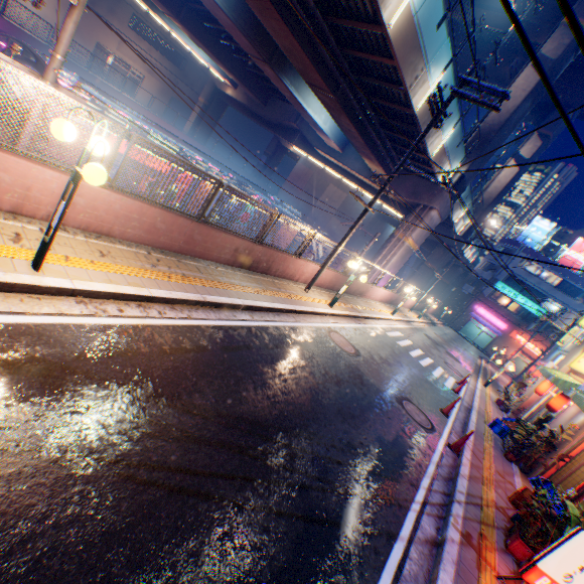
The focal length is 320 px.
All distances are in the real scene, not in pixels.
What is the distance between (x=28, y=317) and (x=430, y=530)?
7.30 meters

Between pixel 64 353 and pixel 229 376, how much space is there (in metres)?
2.63

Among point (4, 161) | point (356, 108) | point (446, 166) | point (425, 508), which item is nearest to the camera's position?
point (4, 161)

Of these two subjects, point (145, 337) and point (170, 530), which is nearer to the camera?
point (170, 530)

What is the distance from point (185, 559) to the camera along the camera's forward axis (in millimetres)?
3097

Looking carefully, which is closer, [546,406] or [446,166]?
[546,406]

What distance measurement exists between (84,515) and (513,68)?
4446 centimetres

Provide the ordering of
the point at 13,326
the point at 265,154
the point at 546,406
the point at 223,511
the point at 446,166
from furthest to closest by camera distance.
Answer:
the point at 265,154, the point at 446,166, the point at 546,406, the point at 13,326, the point at 223,511

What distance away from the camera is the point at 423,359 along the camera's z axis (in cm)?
1786

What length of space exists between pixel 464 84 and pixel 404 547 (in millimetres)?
13371

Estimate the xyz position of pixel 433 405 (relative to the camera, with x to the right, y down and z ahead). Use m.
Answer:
(5.25, 4.21, 12.09)

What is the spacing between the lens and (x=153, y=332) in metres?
5.60

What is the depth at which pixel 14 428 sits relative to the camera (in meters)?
3.10

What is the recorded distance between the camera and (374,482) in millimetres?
5943

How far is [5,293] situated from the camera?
14.2 ft

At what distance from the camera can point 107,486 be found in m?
3.19

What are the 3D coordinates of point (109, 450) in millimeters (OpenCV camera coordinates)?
(-2000, 1734, 3488)

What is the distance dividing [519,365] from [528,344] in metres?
4.70

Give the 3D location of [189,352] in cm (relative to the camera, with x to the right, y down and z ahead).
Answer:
(-184, 110, 576)

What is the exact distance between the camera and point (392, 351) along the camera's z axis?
49.3 feet

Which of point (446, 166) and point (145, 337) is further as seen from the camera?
point (446, 166)

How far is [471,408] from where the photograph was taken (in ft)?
47.5

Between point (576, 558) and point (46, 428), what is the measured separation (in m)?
7.30
